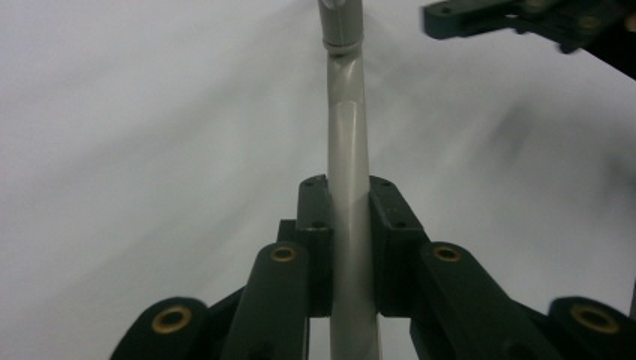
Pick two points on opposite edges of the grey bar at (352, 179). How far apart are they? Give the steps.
Physical size ~ 1.3 cm
Endpoints: (327, 180), (368, 179)
Size in pixels = sqrt((368 - 327)**2 + (180 - 179)**2) = 41 px
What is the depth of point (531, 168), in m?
0.259
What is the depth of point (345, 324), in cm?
8.2
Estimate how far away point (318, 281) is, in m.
0.079
